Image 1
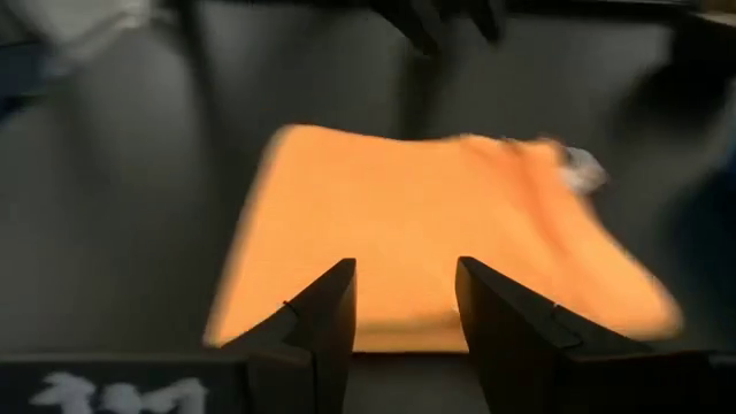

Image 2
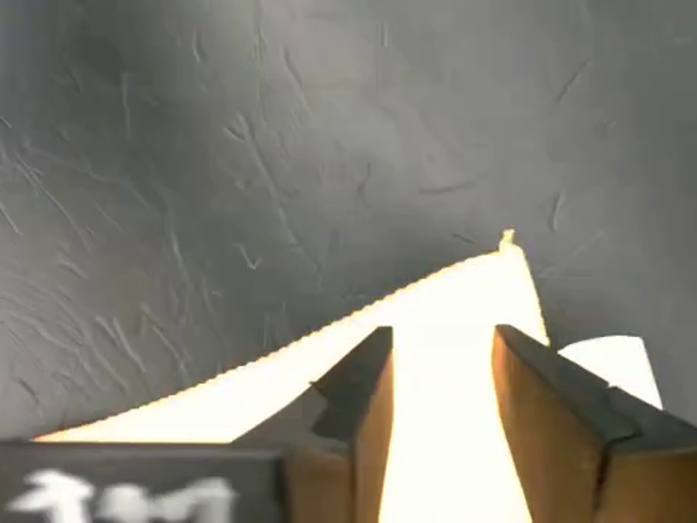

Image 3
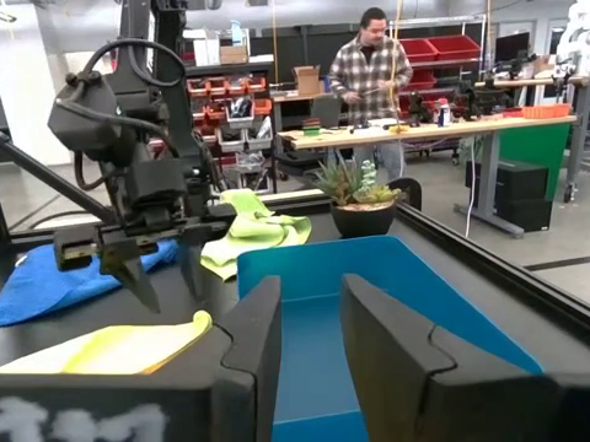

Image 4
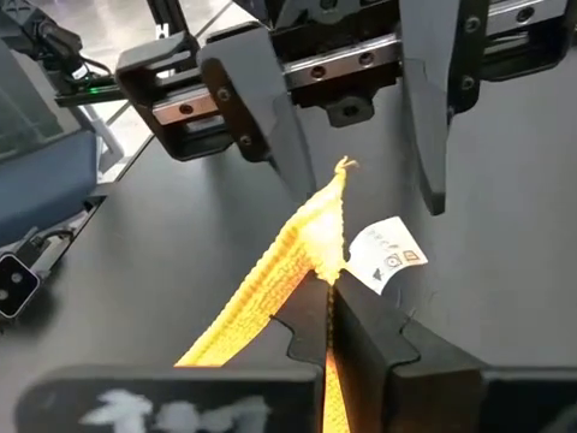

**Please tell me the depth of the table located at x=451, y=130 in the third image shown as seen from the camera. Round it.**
I'd say 86 in.

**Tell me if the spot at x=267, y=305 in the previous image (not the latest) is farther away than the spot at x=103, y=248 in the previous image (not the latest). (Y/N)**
N

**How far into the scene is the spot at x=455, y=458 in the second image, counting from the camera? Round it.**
5 in from the camera.

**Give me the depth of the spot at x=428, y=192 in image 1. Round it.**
9 in or so.

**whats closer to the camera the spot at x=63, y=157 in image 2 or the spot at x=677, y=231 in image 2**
The spot at x=677, y=231 in image 2 is closer to the camera.

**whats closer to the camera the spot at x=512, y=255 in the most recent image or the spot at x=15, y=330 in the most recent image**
Looks like the spot at x=512, y=255 in the most recent image.

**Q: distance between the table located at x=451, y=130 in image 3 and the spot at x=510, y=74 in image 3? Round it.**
I'd say 67 in.

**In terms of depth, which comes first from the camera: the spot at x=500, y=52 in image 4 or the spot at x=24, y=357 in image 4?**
I'd say the spot at x=500, y=52 in image 4.

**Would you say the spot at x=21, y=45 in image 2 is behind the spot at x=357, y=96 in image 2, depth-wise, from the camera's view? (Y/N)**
Y

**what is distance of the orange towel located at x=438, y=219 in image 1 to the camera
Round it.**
Estimated at 9 in.

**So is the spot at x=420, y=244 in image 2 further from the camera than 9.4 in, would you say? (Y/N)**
N

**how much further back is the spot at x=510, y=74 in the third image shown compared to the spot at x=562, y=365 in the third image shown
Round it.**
121 in.

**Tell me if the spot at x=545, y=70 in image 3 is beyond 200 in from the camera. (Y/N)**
N

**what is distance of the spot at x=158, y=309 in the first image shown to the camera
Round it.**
Maybe 7 in.

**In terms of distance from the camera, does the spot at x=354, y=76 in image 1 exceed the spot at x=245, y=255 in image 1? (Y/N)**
Y

